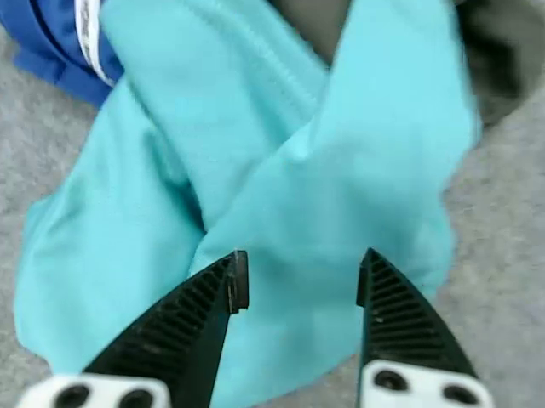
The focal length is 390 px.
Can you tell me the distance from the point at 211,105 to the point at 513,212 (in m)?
0.169

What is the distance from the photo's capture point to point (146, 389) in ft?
0.240

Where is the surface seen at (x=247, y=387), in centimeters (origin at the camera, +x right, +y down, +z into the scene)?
(-0.7, 8.2, 16.9)

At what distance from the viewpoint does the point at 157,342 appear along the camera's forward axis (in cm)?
8.9

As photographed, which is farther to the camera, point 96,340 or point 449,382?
point 96,340

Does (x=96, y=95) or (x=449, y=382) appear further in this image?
(x=96, y=95)

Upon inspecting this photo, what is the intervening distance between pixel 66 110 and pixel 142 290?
8.5 centimetres

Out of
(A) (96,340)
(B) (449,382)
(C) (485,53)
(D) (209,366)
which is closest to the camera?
(B) (449,382)

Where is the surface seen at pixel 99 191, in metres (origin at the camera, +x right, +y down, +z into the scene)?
(-0.068, -0.003, 0.162)

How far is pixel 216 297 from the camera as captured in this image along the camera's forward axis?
0.351ft

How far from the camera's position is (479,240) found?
8.00 inches

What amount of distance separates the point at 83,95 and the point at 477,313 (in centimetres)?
21.9

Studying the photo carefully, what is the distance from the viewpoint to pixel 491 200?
0.206 m

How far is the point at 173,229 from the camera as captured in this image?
163 millimetres

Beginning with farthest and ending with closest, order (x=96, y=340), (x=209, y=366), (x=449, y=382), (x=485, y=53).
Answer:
(x=485, y=53)
(x=96, y=340)
(x=209, y=366)
(x=449, y=382)

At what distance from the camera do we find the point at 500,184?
20.7 centimetres

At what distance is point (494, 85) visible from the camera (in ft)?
0.664

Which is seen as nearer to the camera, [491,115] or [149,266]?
[149,266]

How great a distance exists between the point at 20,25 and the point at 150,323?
141 mm

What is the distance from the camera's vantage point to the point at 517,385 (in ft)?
0.673

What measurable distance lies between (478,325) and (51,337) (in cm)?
20.1

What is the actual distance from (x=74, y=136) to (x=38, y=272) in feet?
0.192

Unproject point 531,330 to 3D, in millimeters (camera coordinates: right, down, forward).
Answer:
(144, 70, 207)
